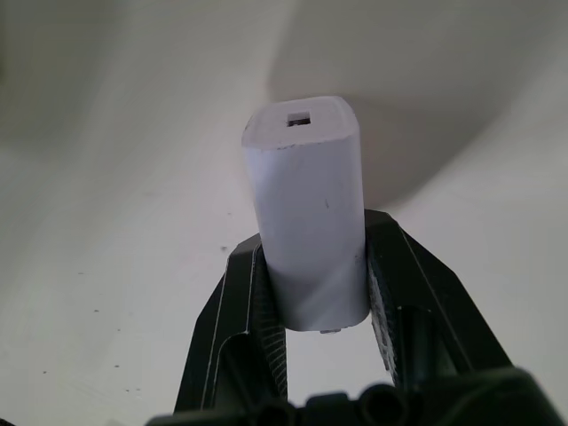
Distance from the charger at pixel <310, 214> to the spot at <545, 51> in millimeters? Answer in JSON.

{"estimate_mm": 66}

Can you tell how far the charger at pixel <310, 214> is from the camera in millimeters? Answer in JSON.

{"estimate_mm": 69}

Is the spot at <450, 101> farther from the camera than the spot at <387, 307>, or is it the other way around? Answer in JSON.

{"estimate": "spot at <450, 101>"}

